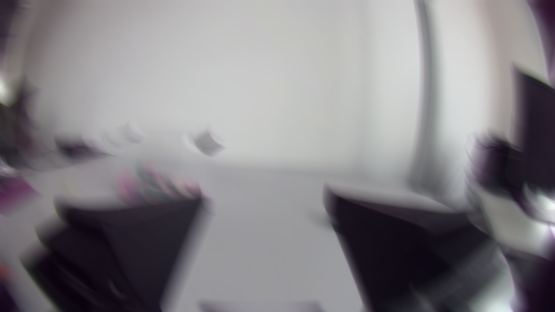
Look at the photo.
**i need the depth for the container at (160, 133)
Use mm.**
530 millimetres.

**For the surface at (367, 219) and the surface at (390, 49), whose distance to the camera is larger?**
The surface at (390, 49).

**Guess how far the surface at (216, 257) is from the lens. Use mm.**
290 millimetres.

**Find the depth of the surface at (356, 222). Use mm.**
80 millimetres.

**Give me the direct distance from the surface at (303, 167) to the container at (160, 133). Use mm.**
567 millimetres.

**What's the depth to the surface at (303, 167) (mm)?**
818 millimetres.

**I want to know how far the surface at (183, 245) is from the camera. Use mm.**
80 millimetres.

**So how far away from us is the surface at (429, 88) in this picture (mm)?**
512 millimetres.

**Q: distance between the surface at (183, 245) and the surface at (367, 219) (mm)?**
85 millimetres.

